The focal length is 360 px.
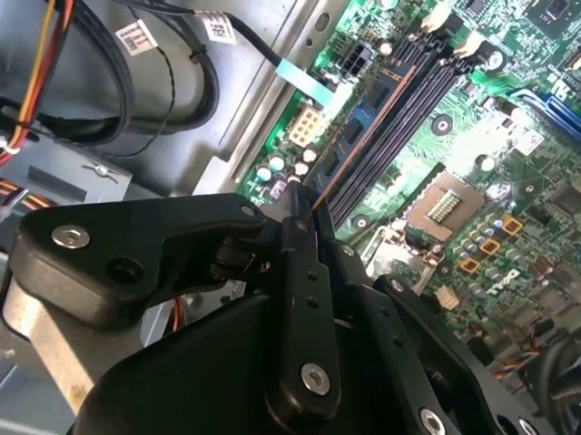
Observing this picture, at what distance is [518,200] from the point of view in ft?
0.742

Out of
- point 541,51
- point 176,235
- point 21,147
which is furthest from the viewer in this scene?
point 541,51

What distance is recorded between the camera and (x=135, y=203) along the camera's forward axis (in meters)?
0.087

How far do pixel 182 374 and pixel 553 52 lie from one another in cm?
22.6

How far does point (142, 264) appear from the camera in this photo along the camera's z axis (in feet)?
0.233

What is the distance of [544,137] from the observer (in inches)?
8.09

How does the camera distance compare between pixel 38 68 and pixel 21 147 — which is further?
pixel 21 147

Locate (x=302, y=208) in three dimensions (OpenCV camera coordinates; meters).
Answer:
(0.005, -0.003, 0.138)

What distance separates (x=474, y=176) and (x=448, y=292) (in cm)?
8.6

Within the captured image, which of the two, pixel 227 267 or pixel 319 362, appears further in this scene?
pixel 227 267

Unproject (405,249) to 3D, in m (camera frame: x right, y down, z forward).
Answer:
(0.076, 0.022, 0.237)

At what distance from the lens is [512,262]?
0.822ft

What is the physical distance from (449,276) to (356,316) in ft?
0.633

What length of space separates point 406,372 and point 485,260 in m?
0.209

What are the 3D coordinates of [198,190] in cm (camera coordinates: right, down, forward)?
(-5.7, -1.6, 22.3)

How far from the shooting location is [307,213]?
0.451ft

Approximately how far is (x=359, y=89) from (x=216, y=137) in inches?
3.47

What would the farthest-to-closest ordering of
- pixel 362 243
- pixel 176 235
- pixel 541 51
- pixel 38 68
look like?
pixel 362 243
pixel 541 51
pixel 38 68
pixel 176 235

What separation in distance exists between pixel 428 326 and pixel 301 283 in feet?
0.132

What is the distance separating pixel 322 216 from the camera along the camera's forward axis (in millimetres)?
142

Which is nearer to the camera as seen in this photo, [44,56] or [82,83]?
[44,56]

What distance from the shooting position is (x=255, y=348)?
7.3 cm

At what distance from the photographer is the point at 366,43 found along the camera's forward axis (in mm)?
178
